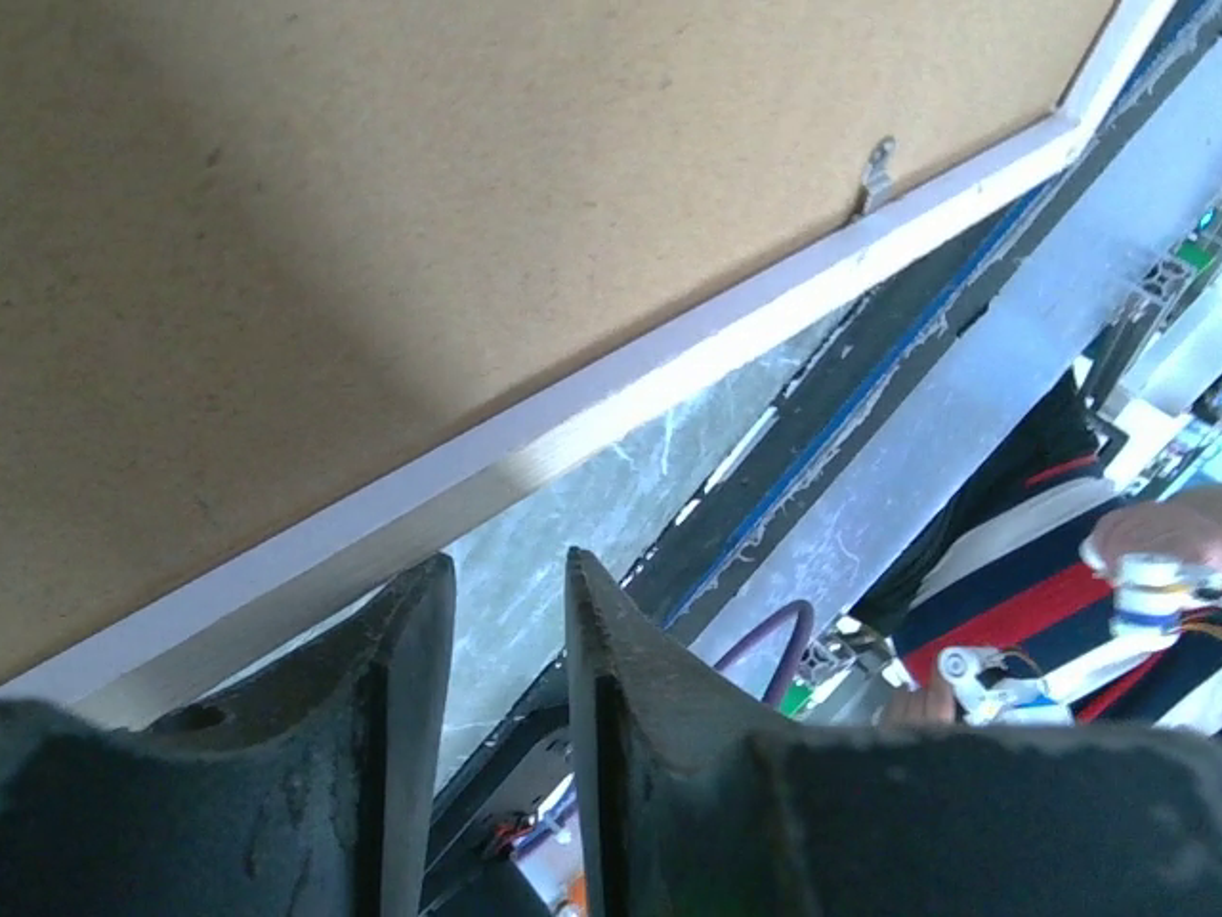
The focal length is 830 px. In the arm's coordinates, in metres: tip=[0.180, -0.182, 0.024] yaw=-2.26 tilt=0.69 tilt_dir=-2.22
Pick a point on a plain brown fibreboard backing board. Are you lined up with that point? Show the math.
Plain brown fibreboard backing board: pixel (172, 249)
Where the gripper would land if lowered vertically: (462, 516)
Offset right in the image ≈ -0.034 m
Offset up in the image ≈ 0.077 m
Image right, in the arm's axes = (cos(yaw), sin(yaw)) = (cos(-2.26), sin(-2.26)) = (-0.636, -0.772)
Image up, in the arm's axes = (-sin(yaw), cos(yaw)) = (0.772, -0.636)
Move = offset right × image right + offset up × image up = -0.034 × (-0.636, -0.772) + 0.077 × (0.772, -0.636) = (0.081, -0.023) m
New position = tip + move = (0.180, -0.182) + (0.081, -0.023) = (0.261, -0.205) m
Distance to move = √(0.081² + (-0.023)²) = 0.084 m
Lined up (within 0.02 m)? 0.084 ≥ 0.02, so no
